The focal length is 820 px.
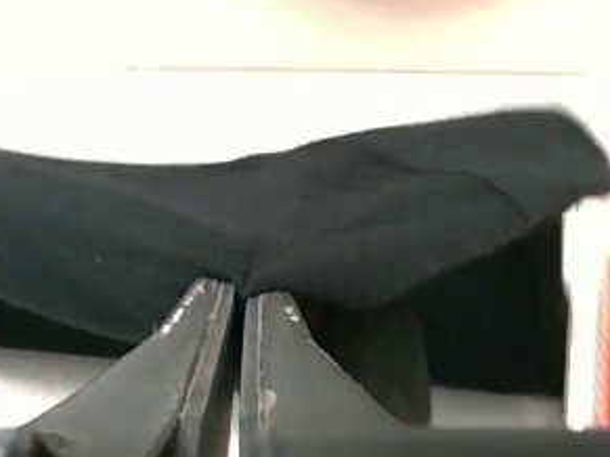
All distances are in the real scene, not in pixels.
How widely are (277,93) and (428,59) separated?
14.0cm

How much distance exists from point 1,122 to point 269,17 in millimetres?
307

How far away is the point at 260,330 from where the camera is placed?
114mm

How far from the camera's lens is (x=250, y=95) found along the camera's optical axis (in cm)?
75.3

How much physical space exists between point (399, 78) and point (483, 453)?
70.9 cm

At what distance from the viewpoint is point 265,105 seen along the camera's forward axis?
742mm

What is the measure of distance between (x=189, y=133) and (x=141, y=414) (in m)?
0.677

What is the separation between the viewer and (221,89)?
763mm

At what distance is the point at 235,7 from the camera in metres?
0.678

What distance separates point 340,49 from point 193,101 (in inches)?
5.92

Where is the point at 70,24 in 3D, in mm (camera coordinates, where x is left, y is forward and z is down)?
(214, 734, -186)

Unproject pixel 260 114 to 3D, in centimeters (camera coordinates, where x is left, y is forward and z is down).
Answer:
(4.0, 73.9, -10.3)

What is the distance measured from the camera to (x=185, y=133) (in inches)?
29.39

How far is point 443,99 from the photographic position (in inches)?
27.76

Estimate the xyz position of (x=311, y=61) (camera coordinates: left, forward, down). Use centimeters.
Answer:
(-0.5, 73.1, -14.9)

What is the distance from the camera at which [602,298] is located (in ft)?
1.842

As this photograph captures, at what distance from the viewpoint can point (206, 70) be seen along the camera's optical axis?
76.9cm
